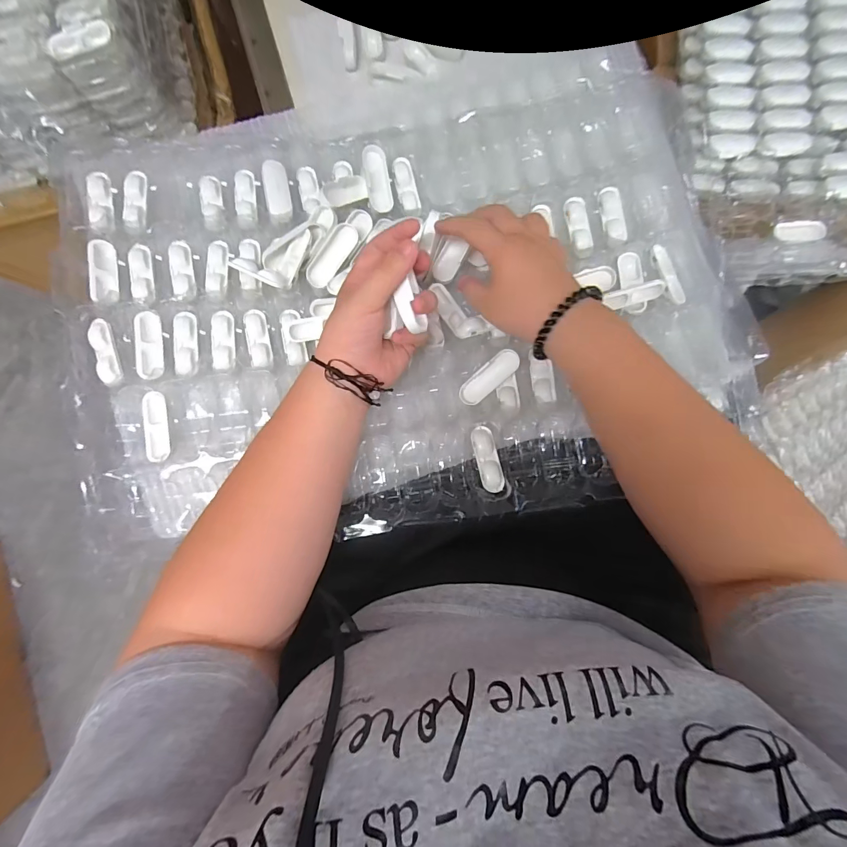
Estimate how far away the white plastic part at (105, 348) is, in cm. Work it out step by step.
Edge pixels: (95, 318), (113, 385)
Physical size: about 6.2 cm
Size in the image = sqrt((113 - 95)^2 + (385 - 318)^2) = 69 px
Focal length: about 400 px
Distance = focal length * physical size / size in the image = 400 * 6.2 / 69 = 35.9 cm
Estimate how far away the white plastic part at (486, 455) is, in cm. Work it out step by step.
Edge pixels: (477, 425), (496, 493)
Physical size: about 6.7 cm
Size in the image = sqrt((496 - 477)^2 + (493 - 425)^2) = 71 px
Distance = focal length * physical size / size in the image = 400 * 6.7 / 71 = 37.7 cm
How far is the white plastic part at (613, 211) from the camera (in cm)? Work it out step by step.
Edge pixels: (607, 187), (616, 241)
Physical size: about 5.6 cm
Size in the image = sqrt((616 - 607)^2 + (241 - 187)^2) = 55 px
Distance = focal length * physical size / size in the image = 400 * 5.6 / 55 = 40.7 cm
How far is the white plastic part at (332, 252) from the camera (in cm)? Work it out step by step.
Edge pixels: (353, 226), (310, 284)
Physical size: about 7.0 cm
Size in the image = sqrt((353 - 310)^2 + (284 - 226)^2) = 72 px
Distance = focal length * physical size / size in the image = 400 * 7.0 / 72 = 38.9 cm
